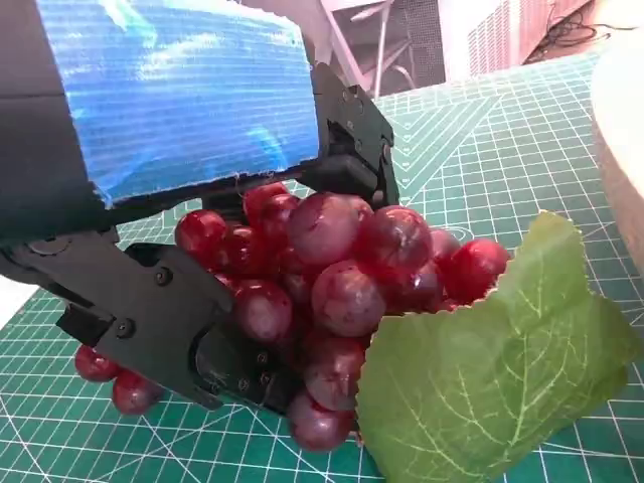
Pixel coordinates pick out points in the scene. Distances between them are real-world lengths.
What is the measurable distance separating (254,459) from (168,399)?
0.05 metres

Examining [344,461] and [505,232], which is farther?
[505,232]

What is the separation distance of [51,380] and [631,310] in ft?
0.80

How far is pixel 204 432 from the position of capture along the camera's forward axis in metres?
0.14

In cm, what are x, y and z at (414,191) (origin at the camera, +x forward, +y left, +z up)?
(21.1, -5.0, 2.8)

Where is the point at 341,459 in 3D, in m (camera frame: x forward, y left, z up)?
(0.120, -0.006, -0.066)

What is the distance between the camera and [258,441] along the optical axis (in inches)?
5.23

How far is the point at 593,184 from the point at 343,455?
15.9 cm

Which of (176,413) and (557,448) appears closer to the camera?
(557,448)

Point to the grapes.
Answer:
(342, 273)

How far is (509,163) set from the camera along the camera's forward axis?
207 millimetres

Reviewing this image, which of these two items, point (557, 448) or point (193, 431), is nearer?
point (557, 448)

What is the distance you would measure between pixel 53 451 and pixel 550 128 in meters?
0.29

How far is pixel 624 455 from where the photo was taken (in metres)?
0.10

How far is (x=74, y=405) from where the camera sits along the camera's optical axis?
0.17 meters

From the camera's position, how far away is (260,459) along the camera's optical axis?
0.420 ft

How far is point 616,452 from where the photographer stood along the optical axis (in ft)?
0.33

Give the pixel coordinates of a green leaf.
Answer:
[493,373]

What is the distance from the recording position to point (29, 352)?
212mm
